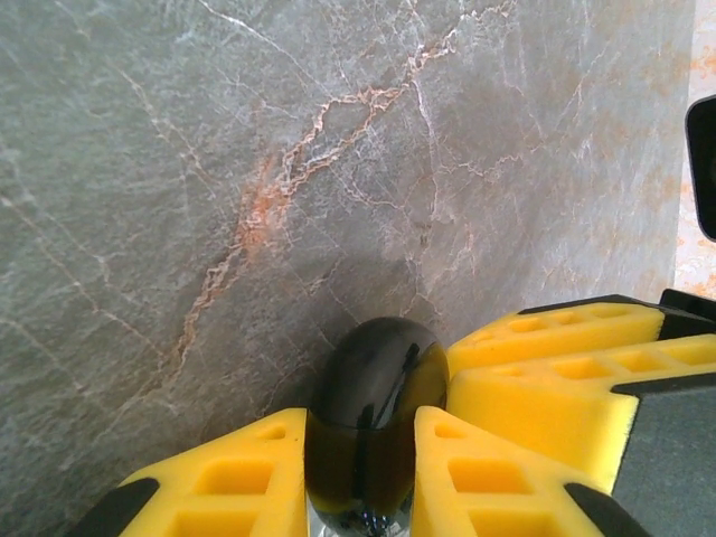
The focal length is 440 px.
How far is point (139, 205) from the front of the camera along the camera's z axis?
0.071 meters

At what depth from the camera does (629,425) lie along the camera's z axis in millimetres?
81

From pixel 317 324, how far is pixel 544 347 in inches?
2.49

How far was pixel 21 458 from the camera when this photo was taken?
63 millimetres

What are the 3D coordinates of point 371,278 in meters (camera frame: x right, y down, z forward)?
(0.005, 0.002, 0.115)

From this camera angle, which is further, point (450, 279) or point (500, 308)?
point (500, 308)

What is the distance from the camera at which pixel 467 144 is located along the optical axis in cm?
14.3

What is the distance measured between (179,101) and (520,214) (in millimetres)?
144

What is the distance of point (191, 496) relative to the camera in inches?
2.37

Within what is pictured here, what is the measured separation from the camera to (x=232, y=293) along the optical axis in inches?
3.34

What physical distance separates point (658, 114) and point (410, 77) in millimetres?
348

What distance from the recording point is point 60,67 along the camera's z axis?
0.061 meters

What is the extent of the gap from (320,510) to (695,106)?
0.145 meters

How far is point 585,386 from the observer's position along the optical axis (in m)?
0.088

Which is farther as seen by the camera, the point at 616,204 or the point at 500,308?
the point at 616,204

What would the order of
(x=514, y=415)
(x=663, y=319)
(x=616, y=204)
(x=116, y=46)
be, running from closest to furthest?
(x=116, y=46) → (x=514, y=415) → (x=663, y=319) → (x=616, y=204)

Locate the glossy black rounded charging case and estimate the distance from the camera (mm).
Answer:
(379, 369), 87 mm

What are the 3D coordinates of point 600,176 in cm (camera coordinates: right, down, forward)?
(14.6, -5.5, 25.7)
